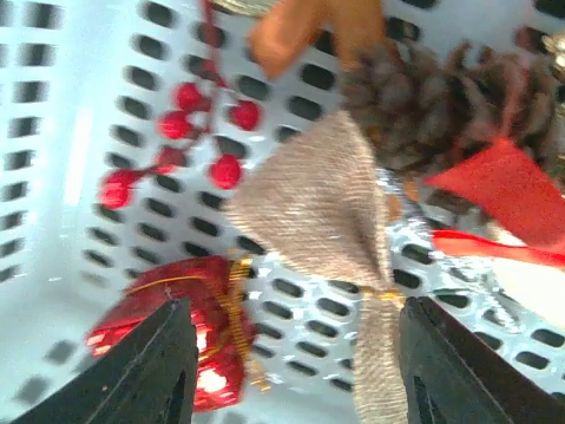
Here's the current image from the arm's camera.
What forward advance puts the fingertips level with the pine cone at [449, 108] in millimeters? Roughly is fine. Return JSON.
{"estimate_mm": 18}
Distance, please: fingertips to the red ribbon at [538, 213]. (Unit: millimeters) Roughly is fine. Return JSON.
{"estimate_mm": 54}
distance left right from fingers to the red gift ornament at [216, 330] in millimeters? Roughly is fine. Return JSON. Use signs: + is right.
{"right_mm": -24}
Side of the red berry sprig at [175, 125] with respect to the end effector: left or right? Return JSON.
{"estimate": "left"}
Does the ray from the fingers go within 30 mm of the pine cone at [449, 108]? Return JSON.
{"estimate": false}
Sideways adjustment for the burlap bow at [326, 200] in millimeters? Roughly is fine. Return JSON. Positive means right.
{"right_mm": 7}
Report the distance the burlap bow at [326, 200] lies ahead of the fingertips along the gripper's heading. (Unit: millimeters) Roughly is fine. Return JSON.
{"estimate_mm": 33}
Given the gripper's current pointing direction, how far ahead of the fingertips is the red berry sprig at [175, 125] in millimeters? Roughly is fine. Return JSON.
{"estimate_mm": 46}
